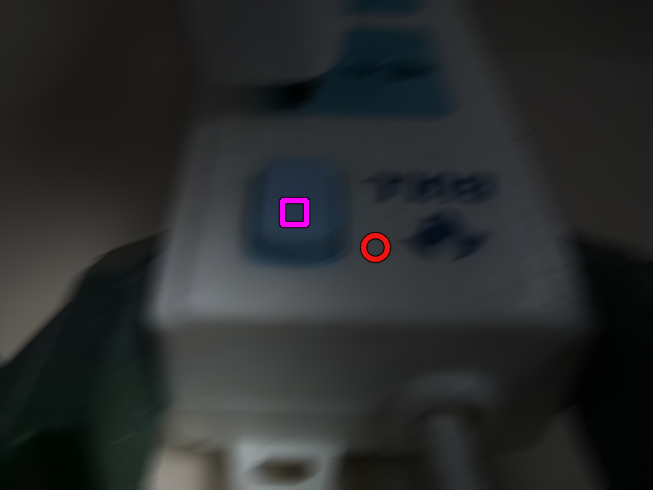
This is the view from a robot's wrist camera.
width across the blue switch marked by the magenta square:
1.3 centimetres.
